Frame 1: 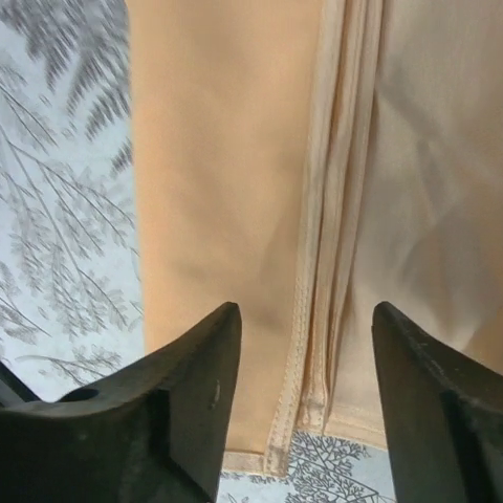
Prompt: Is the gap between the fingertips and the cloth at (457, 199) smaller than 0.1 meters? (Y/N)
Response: Y

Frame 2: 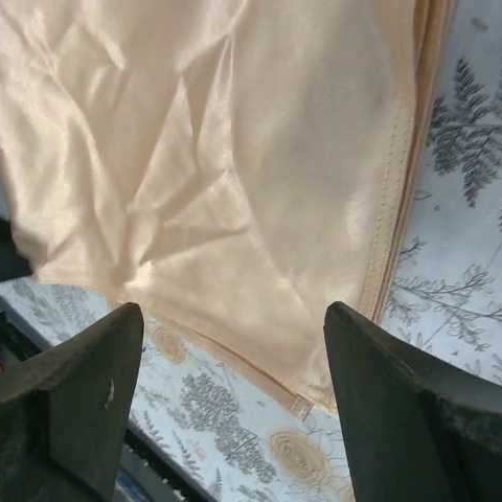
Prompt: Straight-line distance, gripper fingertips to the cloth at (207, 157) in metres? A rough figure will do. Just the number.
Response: 0.09

